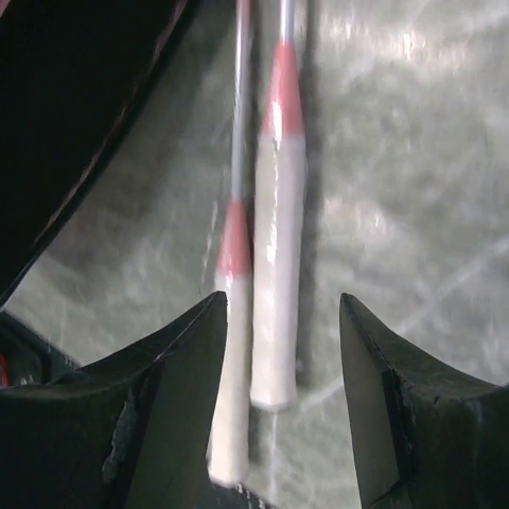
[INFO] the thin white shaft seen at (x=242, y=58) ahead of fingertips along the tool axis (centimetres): 14.4
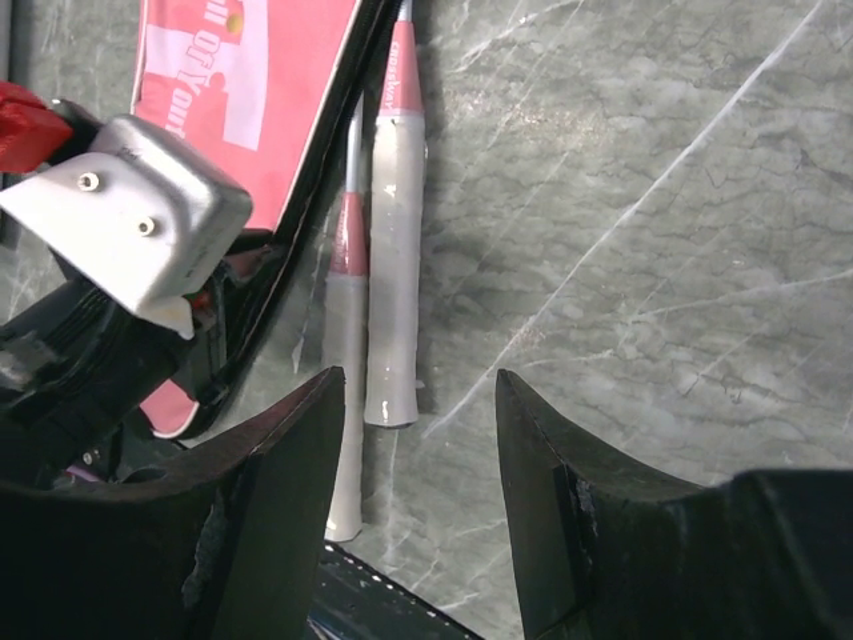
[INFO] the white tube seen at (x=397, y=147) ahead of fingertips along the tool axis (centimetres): 14.8
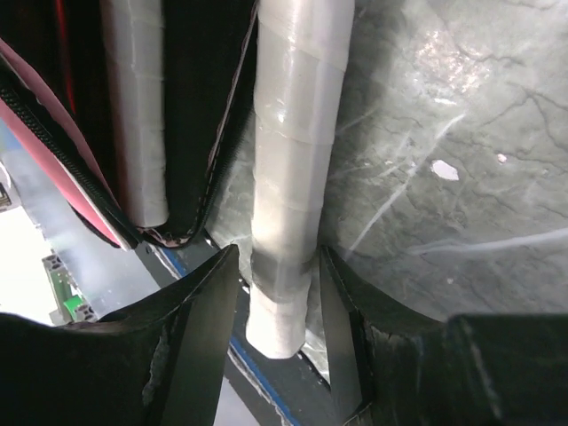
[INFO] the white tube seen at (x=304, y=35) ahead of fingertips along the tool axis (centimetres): 1.3
